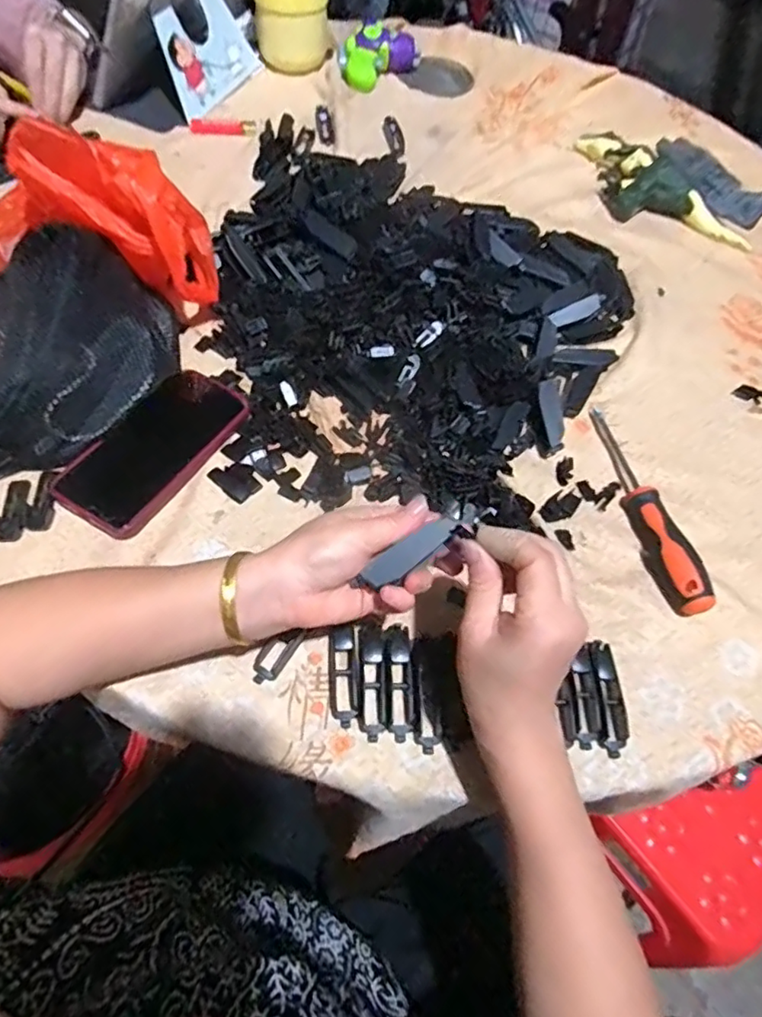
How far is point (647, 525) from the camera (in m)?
0.466
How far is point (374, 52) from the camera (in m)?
0.807
